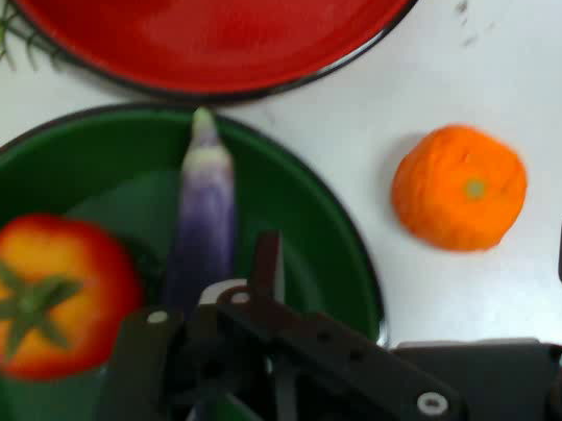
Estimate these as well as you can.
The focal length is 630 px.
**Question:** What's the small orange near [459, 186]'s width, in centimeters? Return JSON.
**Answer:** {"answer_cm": 5.8}

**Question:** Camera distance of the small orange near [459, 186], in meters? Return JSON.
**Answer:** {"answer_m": 0.276}

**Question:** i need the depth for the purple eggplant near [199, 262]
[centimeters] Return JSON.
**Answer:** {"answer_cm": 26.7}

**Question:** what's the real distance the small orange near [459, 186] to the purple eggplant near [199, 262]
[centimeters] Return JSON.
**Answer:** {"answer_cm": 11.7}

